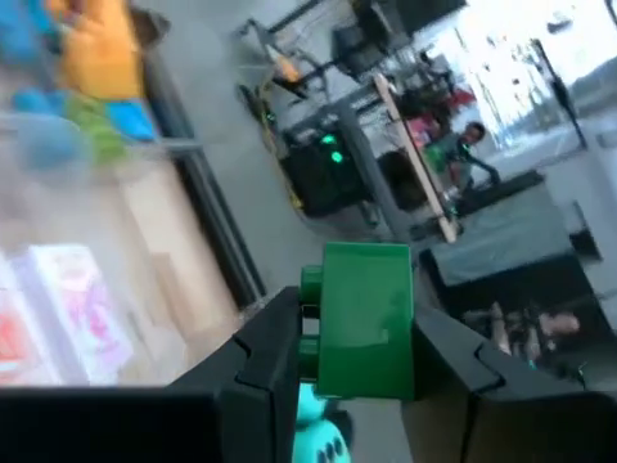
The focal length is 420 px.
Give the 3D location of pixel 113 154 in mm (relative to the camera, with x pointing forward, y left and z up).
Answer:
(351, 165, 65)

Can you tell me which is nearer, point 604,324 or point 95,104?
point 95,104

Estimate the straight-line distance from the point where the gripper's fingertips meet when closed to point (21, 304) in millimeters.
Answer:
228

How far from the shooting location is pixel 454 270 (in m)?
5.22

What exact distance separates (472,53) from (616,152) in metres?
1.59

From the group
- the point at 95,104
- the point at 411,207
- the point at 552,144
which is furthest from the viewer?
the point at 552,144

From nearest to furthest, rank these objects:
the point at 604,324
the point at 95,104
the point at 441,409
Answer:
the point at 441,409 → the point at 95,104 → the point at 604,324

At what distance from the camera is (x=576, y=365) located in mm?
3615

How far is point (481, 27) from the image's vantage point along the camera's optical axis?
3.96 metres

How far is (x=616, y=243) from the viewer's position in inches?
150.34

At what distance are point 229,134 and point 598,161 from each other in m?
3.40

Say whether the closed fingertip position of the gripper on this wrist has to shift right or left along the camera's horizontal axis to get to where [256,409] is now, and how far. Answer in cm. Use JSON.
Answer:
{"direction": "left", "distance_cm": 1.6}

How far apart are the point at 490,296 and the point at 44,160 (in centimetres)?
487.7

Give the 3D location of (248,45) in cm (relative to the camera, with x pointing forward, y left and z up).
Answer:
(340.7, 48.9, 151.6)

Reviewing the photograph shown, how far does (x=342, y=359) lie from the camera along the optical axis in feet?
0.27

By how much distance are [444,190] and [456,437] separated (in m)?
3.19

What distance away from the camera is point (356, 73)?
3483 mm

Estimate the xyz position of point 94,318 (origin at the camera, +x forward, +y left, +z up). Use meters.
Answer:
(0.277, 0.143, -0.058)

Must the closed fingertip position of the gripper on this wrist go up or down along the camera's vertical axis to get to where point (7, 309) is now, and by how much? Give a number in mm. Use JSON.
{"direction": "down", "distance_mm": 26}

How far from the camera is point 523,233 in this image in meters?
4.39

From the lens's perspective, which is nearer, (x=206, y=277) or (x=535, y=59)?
(x=206, y=277)

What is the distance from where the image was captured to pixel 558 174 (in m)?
4.00

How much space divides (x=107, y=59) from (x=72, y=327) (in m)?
0.26

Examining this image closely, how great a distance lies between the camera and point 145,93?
502 mm

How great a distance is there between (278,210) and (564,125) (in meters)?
2.95

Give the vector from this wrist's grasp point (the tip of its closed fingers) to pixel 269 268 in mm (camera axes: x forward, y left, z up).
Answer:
(2251, 231, -188)

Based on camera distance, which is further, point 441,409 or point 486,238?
point 486,238
